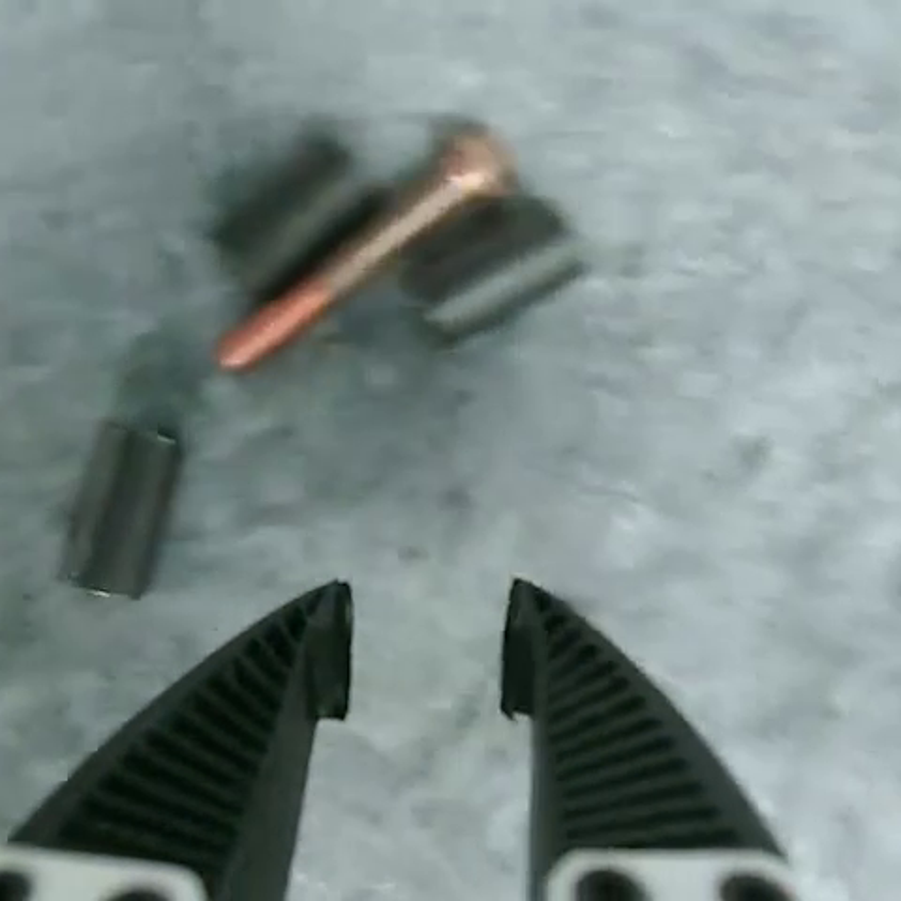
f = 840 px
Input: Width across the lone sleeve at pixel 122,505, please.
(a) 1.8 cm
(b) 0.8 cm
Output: a
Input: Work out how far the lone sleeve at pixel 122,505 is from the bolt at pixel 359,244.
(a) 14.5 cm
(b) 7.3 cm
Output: b
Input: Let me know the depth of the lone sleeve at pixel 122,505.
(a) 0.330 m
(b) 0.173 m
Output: b
